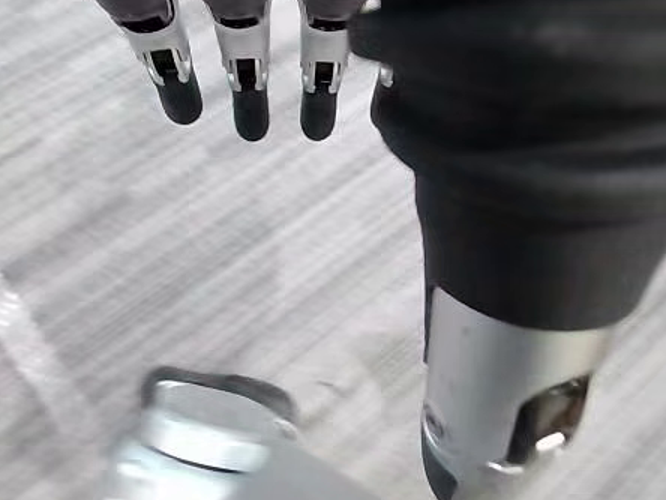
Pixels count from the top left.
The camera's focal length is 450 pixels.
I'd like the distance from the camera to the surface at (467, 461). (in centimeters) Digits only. 10
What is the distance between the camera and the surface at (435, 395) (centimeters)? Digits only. 9
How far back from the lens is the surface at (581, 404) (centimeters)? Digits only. 8
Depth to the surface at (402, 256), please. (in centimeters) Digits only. 64
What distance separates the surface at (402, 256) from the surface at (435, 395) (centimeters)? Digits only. 55
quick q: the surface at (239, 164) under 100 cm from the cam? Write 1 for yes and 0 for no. 1
